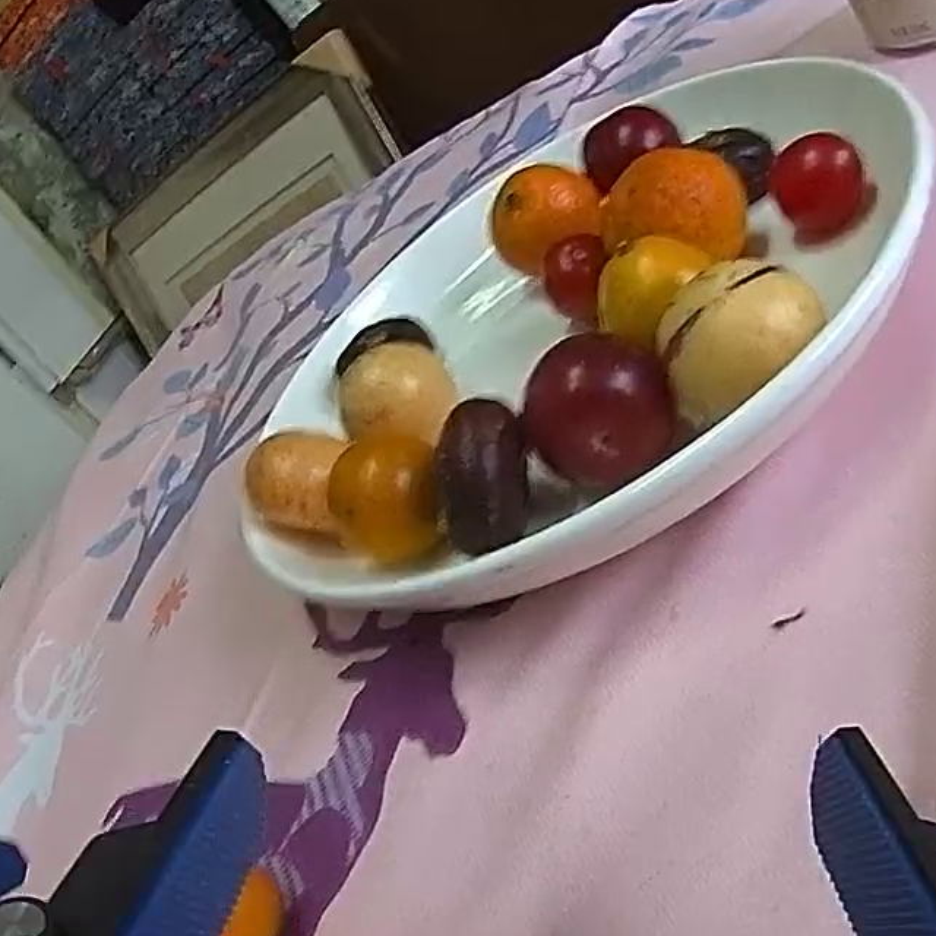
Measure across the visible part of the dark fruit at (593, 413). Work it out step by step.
Actual size ≈ 3.7 cm
Edges: (541, 457), (658, 360)
Size in pixels = √((658 - 541)² + (457 - 360)²) = 152 px
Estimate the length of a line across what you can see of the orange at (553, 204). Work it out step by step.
Actual size ≈ 4.2 cm
Edges: (495, 244), (590, 180)
Size in pixels = √((590 - 495)² + (244 - 180)²) = 115 px
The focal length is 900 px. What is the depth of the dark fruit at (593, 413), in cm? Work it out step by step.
Depth = focal length · actual size / size in pixels = 900 · 3.7 / 152 = 21.9 cm
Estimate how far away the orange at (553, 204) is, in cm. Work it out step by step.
Depth = focal length · actual size / size in pixels = 900 · 4.2 / 115 = 32.9 cm
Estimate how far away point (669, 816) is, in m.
0.17
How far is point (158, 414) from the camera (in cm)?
59.1
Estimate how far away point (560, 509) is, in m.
0.24
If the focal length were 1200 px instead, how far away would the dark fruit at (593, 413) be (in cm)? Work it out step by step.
Depth = focal length · actual size / size in pixels = 1200 · 3.7 / 152 = 29.2 cm
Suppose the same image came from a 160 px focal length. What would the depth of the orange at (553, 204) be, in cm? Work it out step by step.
Depth = focal length · actual size / size in pixels = 160 · 4.2 / 115 = 5.8 cm
